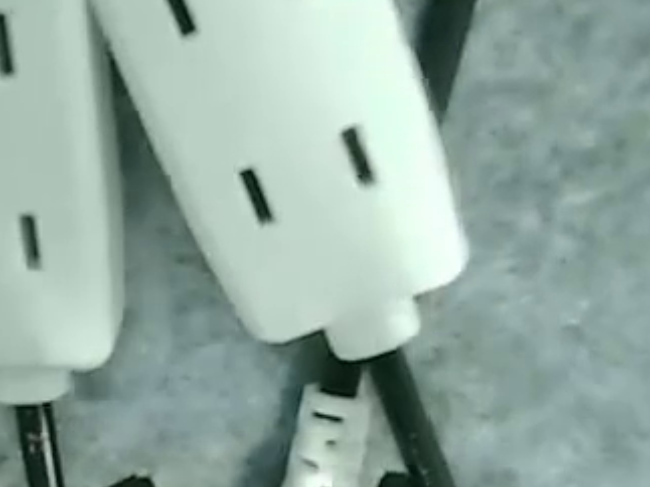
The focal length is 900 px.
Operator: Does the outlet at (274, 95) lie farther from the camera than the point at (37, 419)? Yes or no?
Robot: no
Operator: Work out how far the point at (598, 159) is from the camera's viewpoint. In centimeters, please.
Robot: 12.5 cm
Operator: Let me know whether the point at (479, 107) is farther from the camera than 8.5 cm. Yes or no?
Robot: yes
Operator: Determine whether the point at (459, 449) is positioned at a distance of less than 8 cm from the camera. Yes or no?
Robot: no
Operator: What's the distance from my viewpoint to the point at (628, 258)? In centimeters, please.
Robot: 13.0 cm
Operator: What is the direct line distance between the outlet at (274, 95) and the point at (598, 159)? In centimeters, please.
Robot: 4.9 cm
